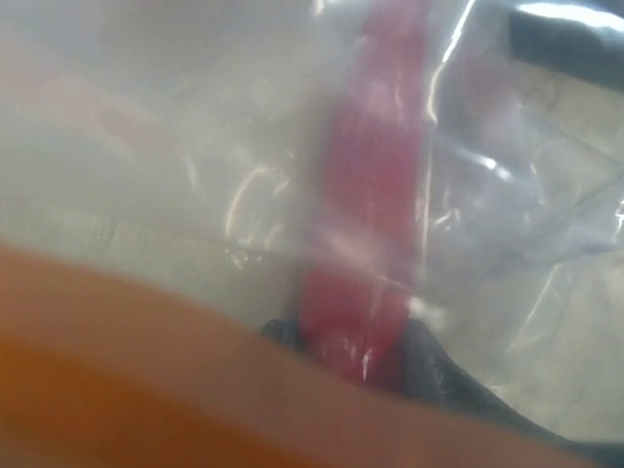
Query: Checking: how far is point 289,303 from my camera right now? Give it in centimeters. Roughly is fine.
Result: 15 cm
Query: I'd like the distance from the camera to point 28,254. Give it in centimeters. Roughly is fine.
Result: 14 cm
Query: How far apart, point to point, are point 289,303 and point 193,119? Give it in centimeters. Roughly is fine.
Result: 6 cm
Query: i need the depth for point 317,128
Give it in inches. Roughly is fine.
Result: 6 in
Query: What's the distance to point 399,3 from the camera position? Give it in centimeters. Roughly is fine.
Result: 15 cm
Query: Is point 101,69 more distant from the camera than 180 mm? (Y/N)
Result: N
